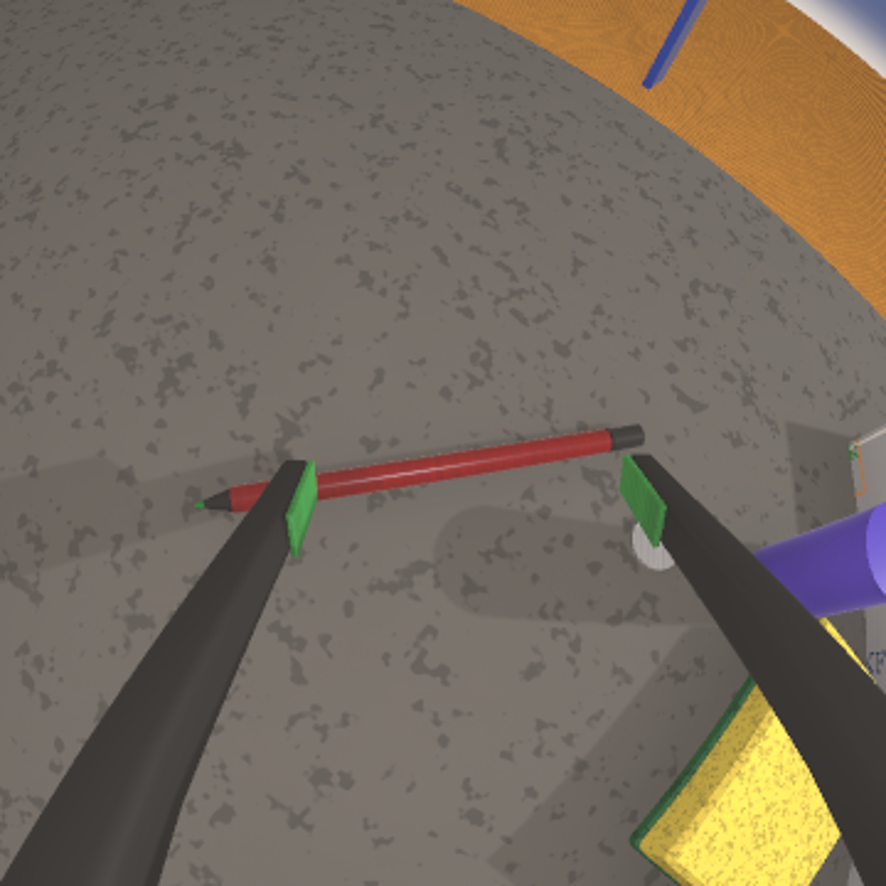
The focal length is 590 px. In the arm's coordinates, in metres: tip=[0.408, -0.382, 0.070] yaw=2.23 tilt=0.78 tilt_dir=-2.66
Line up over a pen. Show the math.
Pen: pixel (444, 466)
Spot straight below the gripper: (443, 510)
Error right in the image: about -0.001 m
Error up in the image: about 0.011 m
Image right, in the arm's axes = (cos(yaw), sin(yaw)) = (cos(2.23), sin(2.23)) = (-0.612, 0.790)
Image up, in the arm's axes = (-sin(yaw), cos(yaw)) = (-0.790, -0.612)
Move = error right * image right + error up * image up = -0.001 * (-0.612, 0.790) + 0.011 * (-0.790, -0.612) = (-0.008, -0.008) m
New position = tip + move = (0.408, -0.382) + (-0.008, -0.008) = (0.400, -0.390) m
Distance to move = sqrt((-0.008)^2 + (-0.008)^2) = 0.011 m
Lined up before moving (within 0.02 m)? 0.011 < 0.02, so yes
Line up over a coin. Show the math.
Coin: pixel (646, 552)
Spot straight below the gripper: (443, 510)
Error right in the image: about 0.064 m
Error up in the image: about -0.013 m
Image right, in the arm's axes = (cos(yaw), sin(yaw)) = (cos(2.23), sin(2.23)) = (-0.612, 0.790)
Image up, in the arm's axes = (-sin(yaw), cos(yaw)) = (-0.790, -0.612)
Move = error right * image right + error up * image up = 0.064 * (-0.612, 0.790) + (-0.013) * (-0.790, -0.612) = (-0.029, 0.059) m
New position = tip + move = (0.408, -0.382) + (-0.029, 0.059) = (0.379, -0.323) m
Distance to move = sqrt((-0.029)^2 + 0.059^2) = 0.066 m
Lined up before moving (within 0.02 m)? 0.066 >= 0.02, so no
